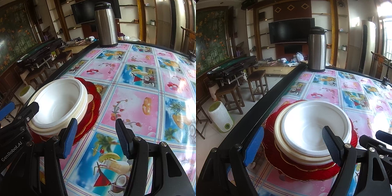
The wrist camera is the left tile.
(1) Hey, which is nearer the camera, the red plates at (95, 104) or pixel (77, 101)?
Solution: Pixel (77, 101)
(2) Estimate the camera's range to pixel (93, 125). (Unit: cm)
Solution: 15.2 cm
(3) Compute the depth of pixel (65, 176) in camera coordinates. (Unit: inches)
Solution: 5.0 in
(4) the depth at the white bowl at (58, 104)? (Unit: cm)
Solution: 21.8 cm
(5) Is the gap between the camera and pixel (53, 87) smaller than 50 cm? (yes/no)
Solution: Yes
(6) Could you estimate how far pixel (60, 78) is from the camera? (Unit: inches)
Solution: 13.6 in
